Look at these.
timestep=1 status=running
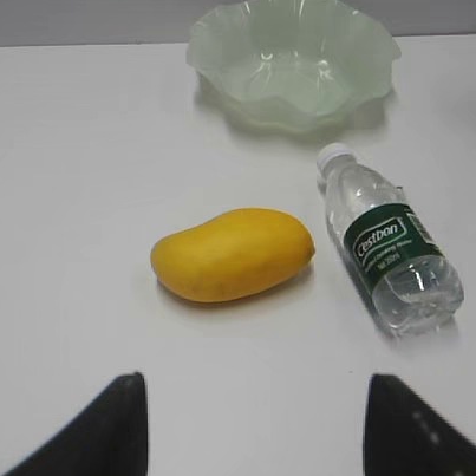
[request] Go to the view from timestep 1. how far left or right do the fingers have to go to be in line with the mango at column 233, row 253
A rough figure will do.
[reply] left: 1 centimeter
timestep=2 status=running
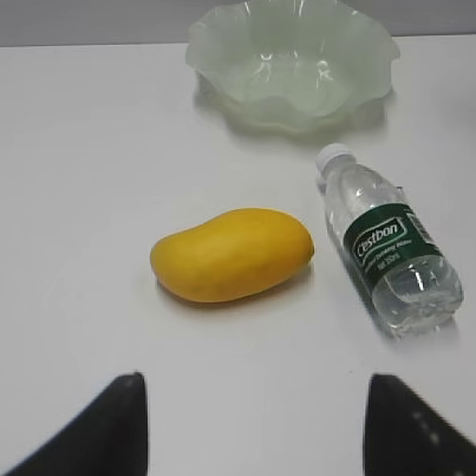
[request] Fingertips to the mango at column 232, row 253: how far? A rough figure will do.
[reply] 28 centimeters
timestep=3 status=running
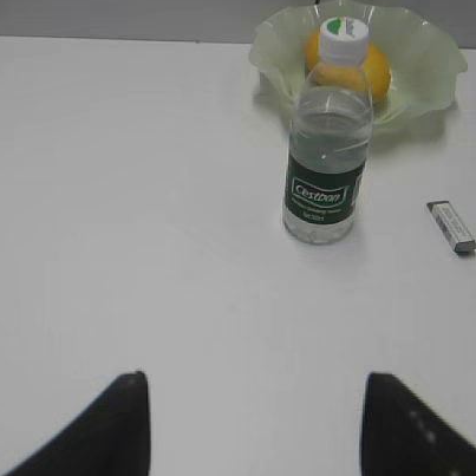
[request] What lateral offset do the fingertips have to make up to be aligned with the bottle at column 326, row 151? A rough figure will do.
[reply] right: 6 centimeters
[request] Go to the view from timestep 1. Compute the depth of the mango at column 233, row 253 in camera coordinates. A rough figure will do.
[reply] 40 centimeters
